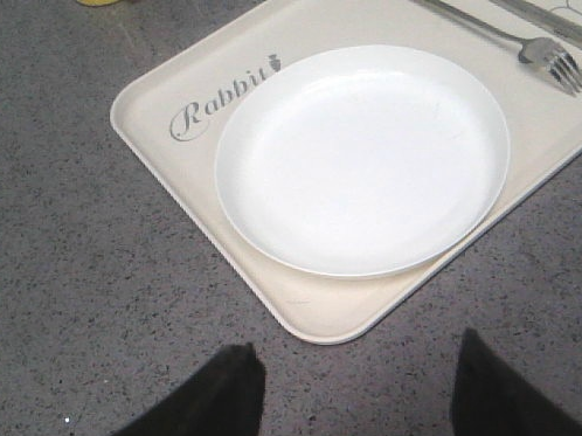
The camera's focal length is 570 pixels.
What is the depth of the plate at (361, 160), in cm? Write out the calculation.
True span ≈ 18.2 cm
Opposite edges: (215, 161), (507, 161)
Span in the image = 507 − 215 = 292 px
Distance = focal length × true span / span in the image = 570 × 18.2 / 292 = 35.5 cm
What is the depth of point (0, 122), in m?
0.44
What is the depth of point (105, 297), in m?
0.35
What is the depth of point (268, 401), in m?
0.30
